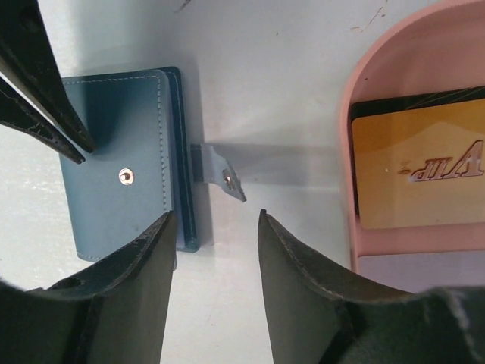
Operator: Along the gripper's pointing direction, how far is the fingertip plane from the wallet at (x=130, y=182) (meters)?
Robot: Still 0.028 m.
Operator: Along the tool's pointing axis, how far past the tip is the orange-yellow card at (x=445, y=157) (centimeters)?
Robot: 1.6 cm from the fingertips.
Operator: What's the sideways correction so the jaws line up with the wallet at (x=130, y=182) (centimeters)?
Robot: 4.5 cm to the left.
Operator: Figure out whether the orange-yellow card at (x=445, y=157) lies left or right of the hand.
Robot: The answer is right.
